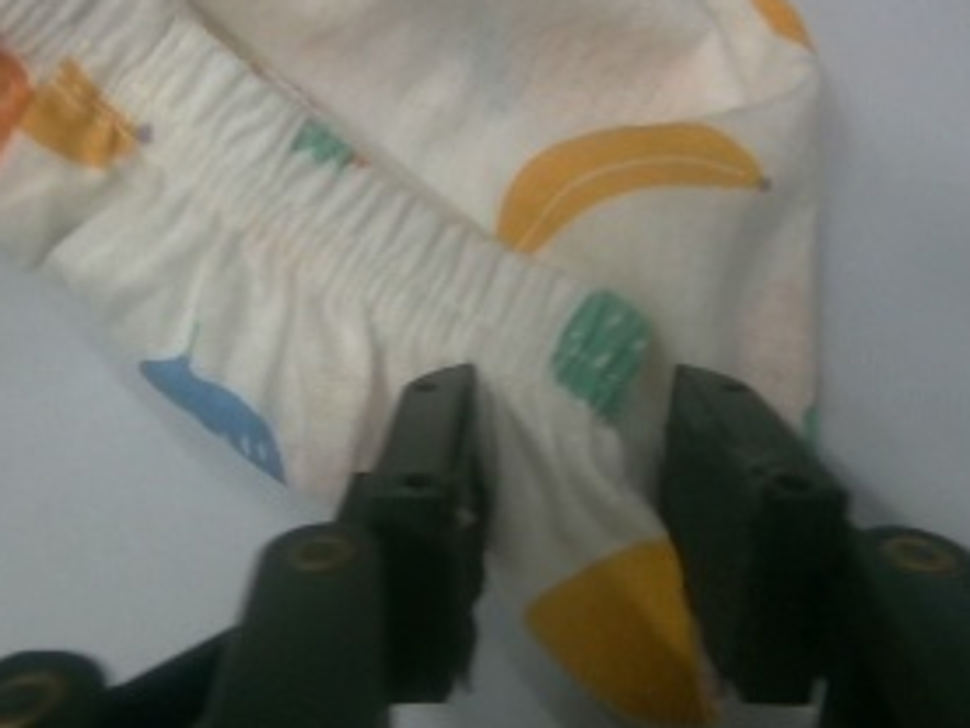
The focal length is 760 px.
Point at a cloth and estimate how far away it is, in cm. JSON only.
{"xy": [36, 106], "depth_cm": 11.1}
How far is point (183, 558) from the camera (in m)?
0.118
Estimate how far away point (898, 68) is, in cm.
12.6
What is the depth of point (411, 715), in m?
0.107
